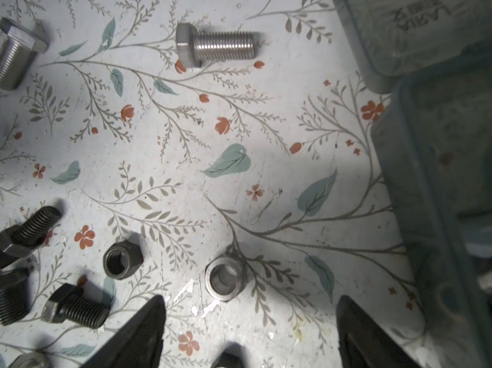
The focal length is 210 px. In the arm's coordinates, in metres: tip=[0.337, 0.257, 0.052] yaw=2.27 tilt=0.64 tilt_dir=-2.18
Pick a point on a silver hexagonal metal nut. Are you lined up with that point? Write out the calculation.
Silver hexagonal metal nut: pixel (222, 278)
Spot straight below the gripper: (261, 280)
Error right in the picture ≈ -0.024 m
Error up in the picture ≈ 0.001 m
Picture right, in the arm's axes = (cos(yaw), sin(yaw)) = (cos(2.27), sin(2.27)) = (-0.644, 0.765)
Picture up, in the arm's axes = (-sin(yaw), cos(yaw)) = (-0.765, -0.644)
Move = error right · picture right + error up · picture up = -0.024 · (-0.644, 0.765) + 0.001 · (-0.765, -0.644) = (0.015, -0.019) m
Goal = tip + move = (0.337, 0.257) + (0.015, -0.019) = (0.352, 0.238) m
Distance to move = √(0.015² + (-0.019)²) = 0.024 m
Lined up (within 0.02 m)? 0.024 ≥ 0.02, so no
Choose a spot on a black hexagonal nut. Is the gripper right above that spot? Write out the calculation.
Black hexagonal nut: pixel (225, 367)
Spot straight below the gripper: (261, 280)
Error right in the picture ≈ -0.020 m
Error up in the picture ≈ -0.044 m
Picture right, in the arm's axes = (cos(yaw), sin(yaw)) = (cos(2.27), sin(2.27)) = (-0.644, 0.765)
Picture up, in the arm's axes = (-sin(yaw), cos(yaw)) = (-0.765, -0.644)
Move = error right · picture right + error up · picture up = -0.020 · (-0.644, 0.765) + (-0.044) · (-0.765, -0.644) = (0.047, 0.013) m
Goal = tip + move = (0.337, 0.257) + (0.047, 0.013) = (0.384, 0.270) m
Distance to move = √(0.047² + 0.013²) = 0.049 m
Lined up (within 0.02 m)? 0.049 ≥ 0.02, so no
